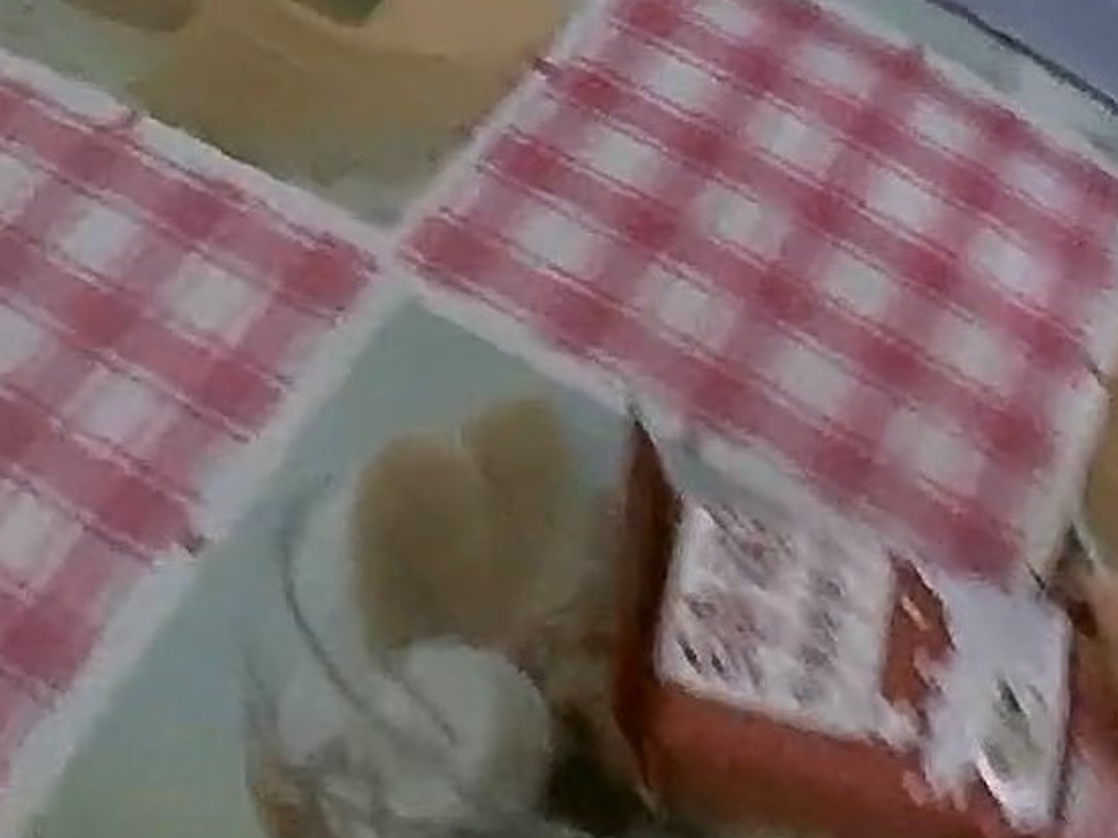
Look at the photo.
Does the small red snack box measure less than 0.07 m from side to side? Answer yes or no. Yes
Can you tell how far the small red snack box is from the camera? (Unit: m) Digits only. 0.173
